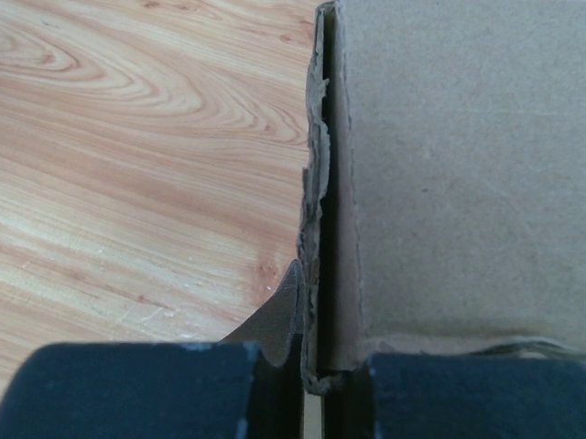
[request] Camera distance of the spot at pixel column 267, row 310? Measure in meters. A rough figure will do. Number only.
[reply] 0.10
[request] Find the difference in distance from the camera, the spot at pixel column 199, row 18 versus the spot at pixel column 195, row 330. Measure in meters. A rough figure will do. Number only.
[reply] 0.06
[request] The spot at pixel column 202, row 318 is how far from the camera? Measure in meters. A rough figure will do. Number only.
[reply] 0.22
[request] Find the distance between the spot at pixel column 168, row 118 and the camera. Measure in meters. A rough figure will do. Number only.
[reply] 0.26
